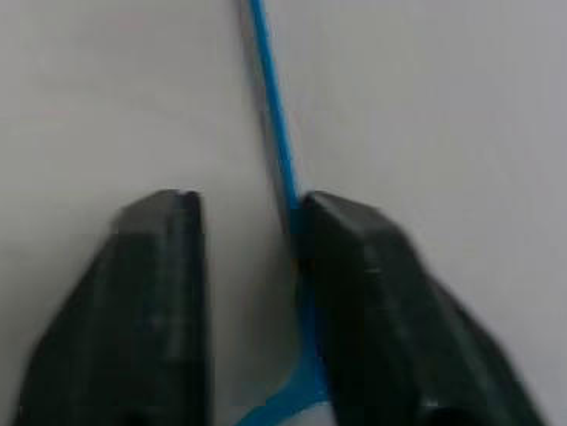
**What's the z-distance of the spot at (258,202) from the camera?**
9.9 cm.

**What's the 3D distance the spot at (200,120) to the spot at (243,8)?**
2.1 cm.

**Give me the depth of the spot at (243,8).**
10.1 cm.

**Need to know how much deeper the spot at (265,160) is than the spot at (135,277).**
3.4 cm.

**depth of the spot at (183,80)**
9.9 cm.

